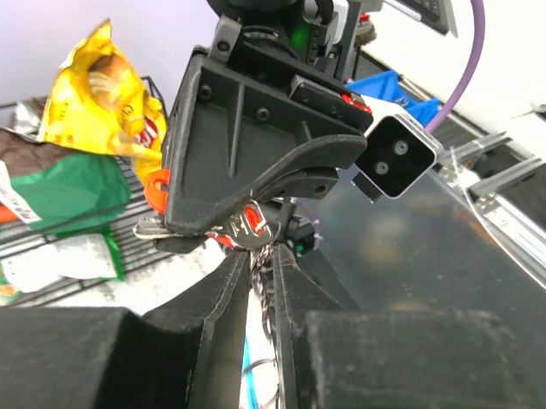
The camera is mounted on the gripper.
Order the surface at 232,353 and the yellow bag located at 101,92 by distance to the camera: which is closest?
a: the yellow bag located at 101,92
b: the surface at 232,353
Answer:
b: the surface at 232,353
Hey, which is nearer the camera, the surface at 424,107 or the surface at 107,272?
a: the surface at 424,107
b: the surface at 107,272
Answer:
b: the surface at 107,272
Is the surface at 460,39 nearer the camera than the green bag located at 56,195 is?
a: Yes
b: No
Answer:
b: No
